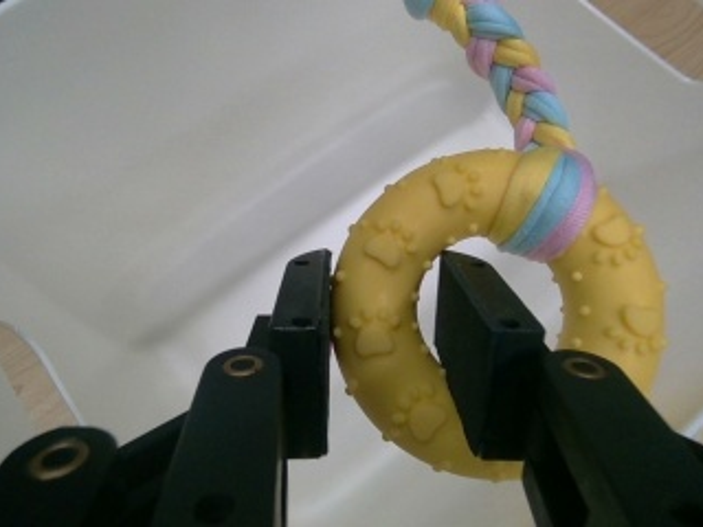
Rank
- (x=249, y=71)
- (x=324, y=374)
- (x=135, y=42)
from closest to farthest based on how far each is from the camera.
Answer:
(x=324, y=374) < (x=135, y=42) < (x=249, y=71)

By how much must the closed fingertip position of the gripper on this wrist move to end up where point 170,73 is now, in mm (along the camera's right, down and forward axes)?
(-73, -77, 58)

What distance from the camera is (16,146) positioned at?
0.486ft

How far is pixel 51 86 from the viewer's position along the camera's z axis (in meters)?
0.144

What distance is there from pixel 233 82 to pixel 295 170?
0.073 meters

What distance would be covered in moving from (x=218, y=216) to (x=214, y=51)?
0.092 m

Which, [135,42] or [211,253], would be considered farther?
[211,253]

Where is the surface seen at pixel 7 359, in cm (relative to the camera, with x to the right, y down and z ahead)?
(-17.7, 4.9, 23.9)

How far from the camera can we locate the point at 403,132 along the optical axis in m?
0.275

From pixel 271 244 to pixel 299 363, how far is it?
18.7 cm

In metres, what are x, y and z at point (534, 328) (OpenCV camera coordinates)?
(0.027, 0.010, 0.072)

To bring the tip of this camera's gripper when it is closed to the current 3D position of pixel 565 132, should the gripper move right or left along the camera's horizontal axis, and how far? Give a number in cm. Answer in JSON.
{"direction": "right", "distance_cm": 3.4}

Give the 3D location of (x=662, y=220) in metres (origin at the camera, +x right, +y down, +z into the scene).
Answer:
(0.142, -0.020, 0.221)

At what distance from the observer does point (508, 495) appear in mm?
222

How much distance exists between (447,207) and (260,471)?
0.053 m

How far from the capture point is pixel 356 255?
8.3 cm

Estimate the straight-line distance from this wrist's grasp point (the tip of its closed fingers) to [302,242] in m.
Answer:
0.148

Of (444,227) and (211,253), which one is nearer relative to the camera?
(444,227)

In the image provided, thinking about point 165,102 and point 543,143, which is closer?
point 543,143

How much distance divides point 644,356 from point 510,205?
0.033 meters

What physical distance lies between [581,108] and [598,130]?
0.045 ft

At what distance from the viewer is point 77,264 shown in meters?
0.199

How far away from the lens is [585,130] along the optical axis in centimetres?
24.1

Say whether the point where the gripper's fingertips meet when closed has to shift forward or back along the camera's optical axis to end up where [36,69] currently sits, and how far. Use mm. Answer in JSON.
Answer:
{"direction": "forward", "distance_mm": 24}

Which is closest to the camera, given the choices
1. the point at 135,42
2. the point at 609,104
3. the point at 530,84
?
the point at 530,84

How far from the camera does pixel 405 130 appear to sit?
27.5cm

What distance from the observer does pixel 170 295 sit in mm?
240
